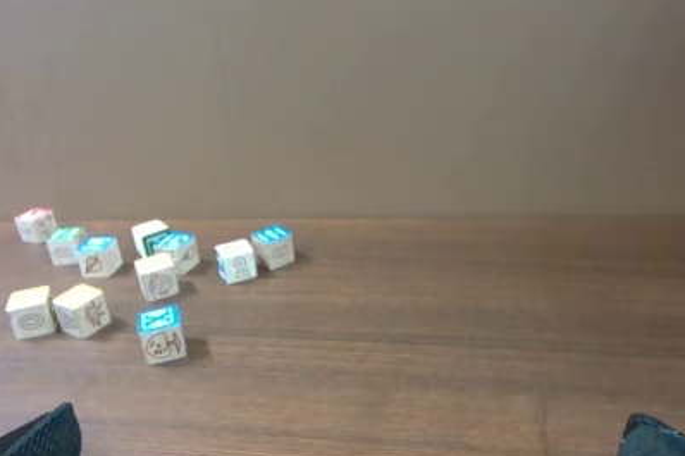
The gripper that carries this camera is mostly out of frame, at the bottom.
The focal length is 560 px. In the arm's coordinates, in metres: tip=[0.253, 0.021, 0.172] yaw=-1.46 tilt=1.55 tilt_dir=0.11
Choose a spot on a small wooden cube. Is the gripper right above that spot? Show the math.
Small wooden cube: at (81, 307)
Going straight down, the gripper lands: below the image
Offset right in the image ≈ -0.225 m
Offset up in the image ≈ 0.307 m
Image right, in the arm's axes = (cos(yaw), sin(yaw)) = (cos(-1.46), sin(-1.46)) = (0.111, -0.994)
Image up, in the arm's axes = (-sin(yaw), cos(yaw)) = (0.994, 0.111)
Move = offset right · image right + offset up · image up = -0.225 · (0.111, -0.994) + 0.307 · (0.994, 0.111) = (0.280, 0.258) m
Target = tip + move = (0.253, 0.021) + (0.280, 0.258) = (0.533, 0.279) m
Length of the move = √(0.280² + 0.258²) = 0.381 m
Lined up (within 0.02 m)? 0.381 ≥ 0.02, so no
